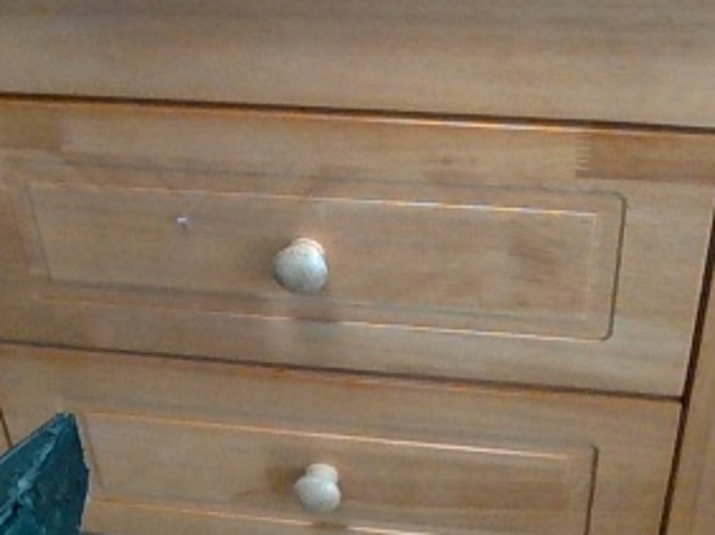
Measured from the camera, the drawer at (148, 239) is 0.50 m away.
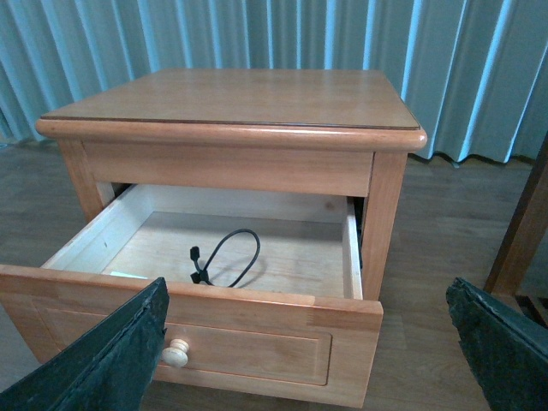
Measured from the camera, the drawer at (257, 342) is 0.32 m away.
